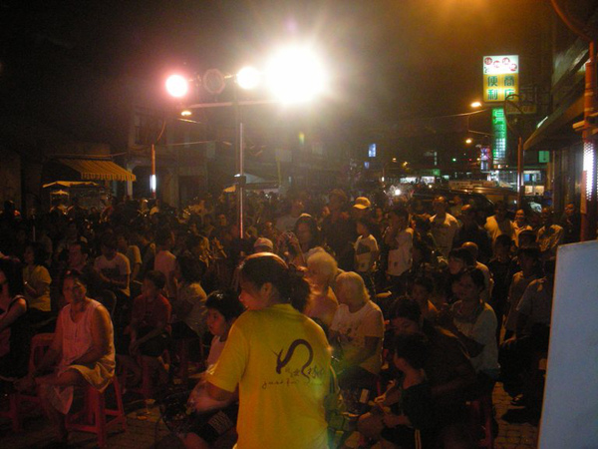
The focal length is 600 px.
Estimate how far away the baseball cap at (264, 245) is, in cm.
589.1
